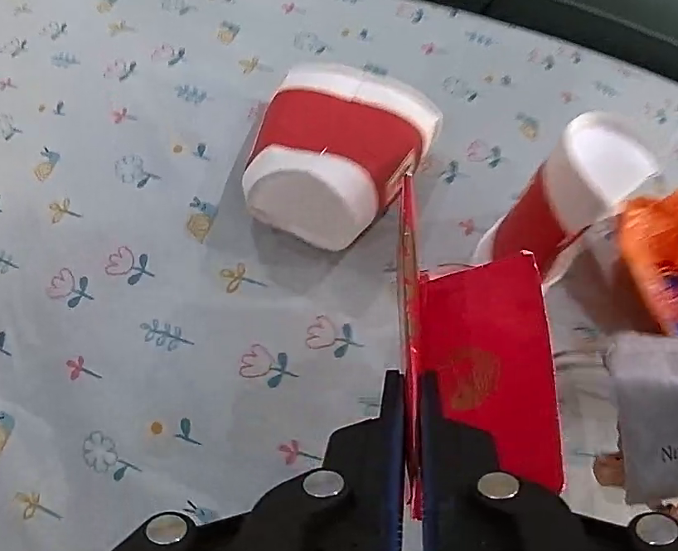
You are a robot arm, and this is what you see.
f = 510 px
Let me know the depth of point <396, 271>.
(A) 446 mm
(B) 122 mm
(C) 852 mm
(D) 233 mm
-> (D) 233 mm
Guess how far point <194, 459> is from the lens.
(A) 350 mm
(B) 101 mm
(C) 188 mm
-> (C) 188 mm
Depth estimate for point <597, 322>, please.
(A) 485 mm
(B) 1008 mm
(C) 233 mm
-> (C) 233 mm
